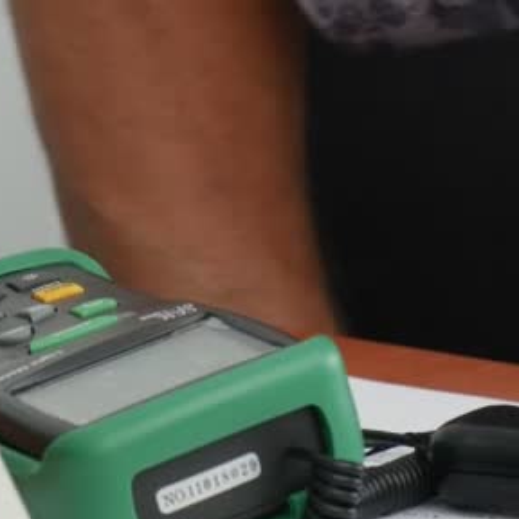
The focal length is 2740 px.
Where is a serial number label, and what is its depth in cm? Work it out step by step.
Location: (208, 483)
Edge pixels: (157, 505), (260, 464)
Apparent span = sqrt((260 - 157)^2 + (505 - 464)^2) = 111 px
Actual span: about 2.6 cm
Depth = focal length * actual span / apparent span = 2740 * 2.6 / 111 = 64.2 cm
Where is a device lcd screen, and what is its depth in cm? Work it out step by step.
Location: (145, 372)
Edge pixels: (22, 400), (273, 345)
Apparent span = sqrt((273 - 22)^2 + (400 - 345)^2) = 257 px
Actual span: about 6.3 cm
Depth = focal length * actual span / apparent span = 2740 * 6.3 / 257 = 67.2 cm
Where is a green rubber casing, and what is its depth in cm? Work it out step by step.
Location: (159, 437)
Edge pixels: (15, 480), (350, 404)
Apparent span = sqrt((350 - 15)^2 + (480 - 404)^2) = 344 px
Actual span: about 8.0 cm
Depth = focal length * actual span / apparent span = 2740 * 8.0 / 344 = 63.7 cm
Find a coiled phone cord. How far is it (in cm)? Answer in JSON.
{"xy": [355, 498], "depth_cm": 64.3}
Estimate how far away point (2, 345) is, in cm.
69.8
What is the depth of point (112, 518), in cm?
63.0
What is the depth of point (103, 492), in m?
0.628
